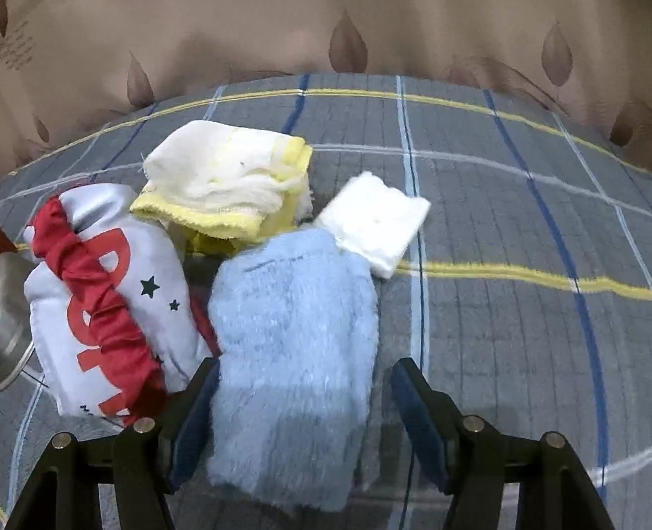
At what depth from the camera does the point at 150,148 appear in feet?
0.89

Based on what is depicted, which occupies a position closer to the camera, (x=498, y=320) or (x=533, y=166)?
(x=498, y=320)

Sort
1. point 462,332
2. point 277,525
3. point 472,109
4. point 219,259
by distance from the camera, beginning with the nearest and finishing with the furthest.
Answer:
point 277,525 < point 462,332 < point 219,259 < point 472,109

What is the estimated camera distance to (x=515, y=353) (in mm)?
119

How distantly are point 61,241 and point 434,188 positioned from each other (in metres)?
0.21

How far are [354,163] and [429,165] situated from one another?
0.183ft

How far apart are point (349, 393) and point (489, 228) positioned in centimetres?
13.5

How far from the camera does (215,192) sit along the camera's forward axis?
11.4 cm

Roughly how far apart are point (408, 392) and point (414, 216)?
0.314ft

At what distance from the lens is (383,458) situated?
9.9cm

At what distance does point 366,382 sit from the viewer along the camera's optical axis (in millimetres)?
103

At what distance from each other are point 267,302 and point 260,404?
38 mm

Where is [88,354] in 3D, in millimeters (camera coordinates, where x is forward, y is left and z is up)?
(96, 98, -36)

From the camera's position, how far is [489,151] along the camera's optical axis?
22.3 cm

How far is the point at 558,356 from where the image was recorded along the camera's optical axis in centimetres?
11.5

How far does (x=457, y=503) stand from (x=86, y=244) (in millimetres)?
156

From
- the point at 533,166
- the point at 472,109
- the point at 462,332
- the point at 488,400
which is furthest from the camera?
the point at 472,109

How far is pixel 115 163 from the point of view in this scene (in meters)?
0.27

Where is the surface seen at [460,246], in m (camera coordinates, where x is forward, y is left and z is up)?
(0.161, -0.075, 0.011)

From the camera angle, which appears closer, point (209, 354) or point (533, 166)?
point (209, 354)

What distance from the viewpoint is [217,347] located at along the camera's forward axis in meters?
0.12

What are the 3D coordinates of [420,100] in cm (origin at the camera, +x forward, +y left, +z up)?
(27.4, -9.9, 16.9)

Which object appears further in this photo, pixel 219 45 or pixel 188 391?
pixel 219 45
